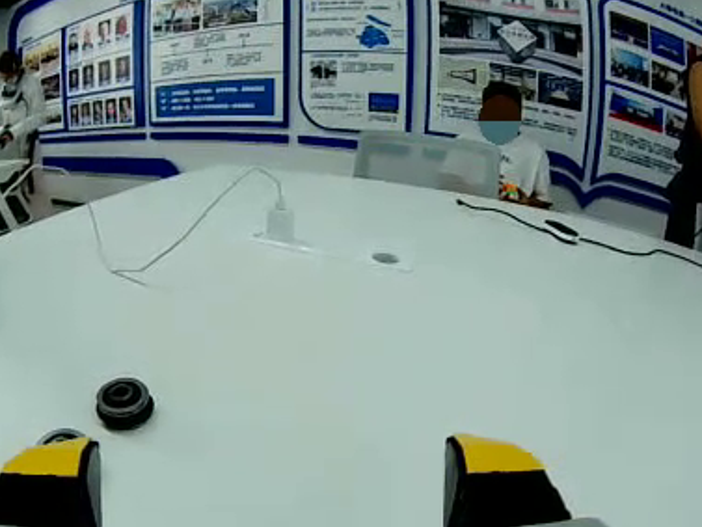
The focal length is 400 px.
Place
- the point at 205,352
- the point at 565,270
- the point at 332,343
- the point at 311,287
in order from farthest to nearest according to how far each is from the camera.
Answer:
the point at 565,270 > the point at 311,287 > the point at 332,343 > the point at 205,352

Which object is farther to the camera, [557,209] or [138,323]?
[557,209]

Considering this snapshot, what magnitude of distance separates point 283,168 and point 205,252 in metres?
1.999

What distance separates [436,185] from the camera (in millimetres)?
1141

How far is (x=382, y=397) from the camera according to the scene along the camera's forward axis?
1.021ft

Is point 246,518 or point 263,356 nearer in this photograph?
point 246,518

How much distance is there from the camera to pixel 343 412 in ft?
0.954

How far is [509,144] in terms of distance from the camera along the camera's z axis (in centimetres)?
177.6

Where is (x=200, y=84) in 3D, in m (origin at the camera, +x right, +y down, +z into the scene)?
(-0.987, -1.237, 2.350)

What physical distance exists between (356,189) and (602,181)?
1.749 m

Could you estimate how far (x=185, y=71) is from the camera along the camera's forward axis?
2.332 meters

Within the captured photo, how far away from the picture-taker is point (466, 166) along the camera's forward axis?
1110 mm

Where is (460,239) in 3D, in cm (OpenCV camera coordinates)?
(20.4, -4.3, 70.8)

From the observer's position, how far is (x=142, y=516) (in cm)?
17.4

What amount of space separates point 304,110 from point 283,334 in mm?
2141

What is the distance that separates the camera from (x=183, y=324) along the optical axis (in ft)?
1.229

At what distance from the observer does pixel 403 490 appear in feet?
0.738

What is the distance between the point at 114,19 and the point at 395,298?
10.660 feet

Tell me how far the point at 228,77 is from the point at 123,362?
244.8 cm

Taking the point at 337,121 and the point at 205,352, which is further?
the point at 337,121

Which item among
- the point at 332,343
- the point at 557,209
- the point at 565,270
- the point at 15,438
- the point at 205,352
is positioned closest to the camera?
the point at 15,438

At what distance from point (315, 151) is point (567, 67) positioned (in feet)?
5.305

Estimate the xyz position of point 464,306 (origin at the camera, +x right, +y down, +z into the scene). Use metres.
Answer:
(0.142, 0.052, 0.472)
